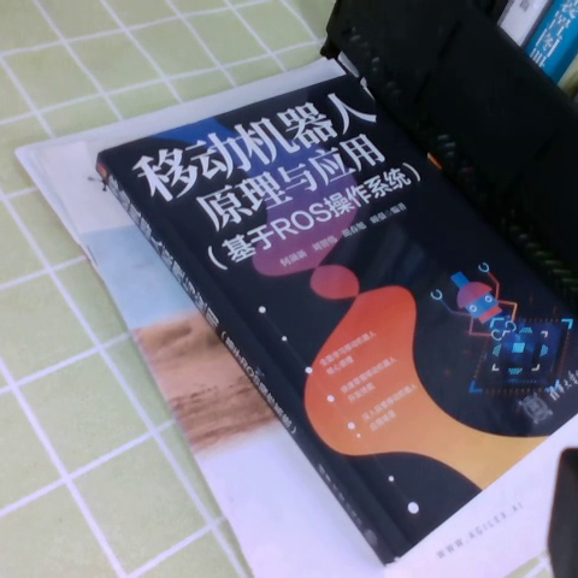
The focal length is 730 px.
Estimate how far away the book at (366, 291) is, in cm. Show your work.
Real span: about 24.1 cm
Endpoints: (224, 113), (509, 471)
Span in pixels = sqrt((509 - 224)^2 + (471 - 113)^2) = 458 px
Depth = focal length * real span / span in pixels = 730 * 24.1 / 458 = 38.4 cm
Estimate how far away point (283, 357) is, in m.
0.332
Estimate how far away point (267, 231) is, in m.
0.369
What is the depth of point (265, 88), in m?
0.455
